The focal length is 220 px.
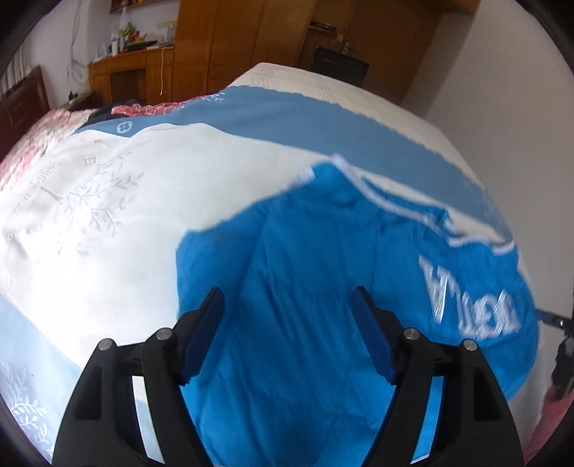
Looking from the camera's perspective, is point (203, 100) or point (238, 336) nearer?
point (238, 336)

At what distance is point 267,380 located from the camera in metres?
0.109

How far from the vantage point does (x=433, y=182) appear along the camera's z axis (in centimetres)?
36.5

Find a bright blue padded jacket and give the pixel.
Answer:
(316, 287)

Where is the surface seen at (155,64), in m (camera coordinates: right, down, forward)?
(-1.095, -1.448, 1.217)

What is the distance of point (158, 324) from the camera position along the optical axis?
0.436ft

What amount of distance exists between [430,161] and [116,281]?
2.039 feet

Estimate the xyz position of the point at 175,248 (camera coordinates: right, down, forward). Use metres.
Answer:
(-0.092, 0.011, 0.173)

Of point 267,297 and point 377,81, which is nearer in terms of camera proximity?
point 267,297

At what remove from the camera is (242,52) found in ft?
4.154

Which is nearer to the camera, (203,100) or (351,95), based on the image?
(203,100)

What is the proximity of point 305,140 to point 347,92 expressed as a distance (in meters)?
0.505

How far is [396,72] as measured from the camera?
169.1 centimetres

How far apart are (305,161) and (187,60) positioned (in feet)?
5.995

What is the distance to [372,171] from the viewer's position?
1.028 ft

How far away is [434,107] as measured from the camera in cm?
142.3

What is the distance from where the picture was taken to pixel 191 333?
7.3 centimetres

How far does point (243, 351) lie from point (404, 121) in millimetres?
810
